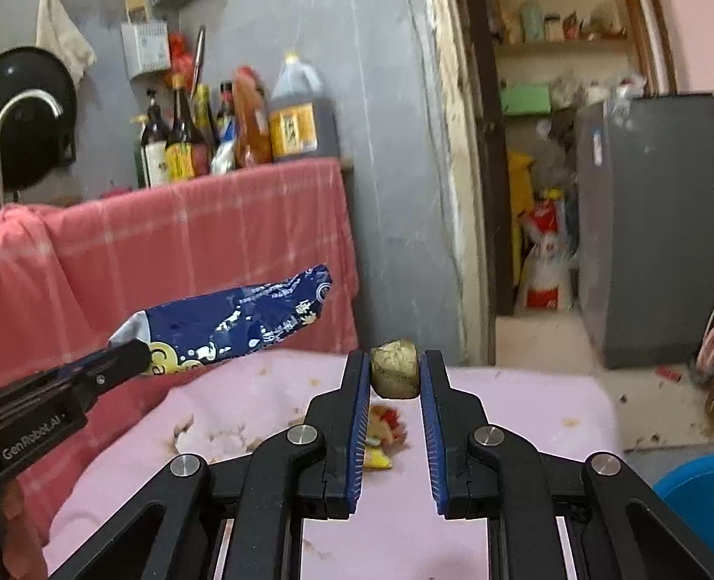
- the surface at x=270, y=217 depth from viewpoint: 56.0 cm
- depth offset the surface at x=557, y=251 relative to the blue wrapper @ x=231, y=321: 125.2 cm
- Distance (the blue wrapper @ x=231, y=321, the surface at x=478, y=351): 71.8 cm
- depth of the crumpled wad @ x=394, y=369: 11.2 cm
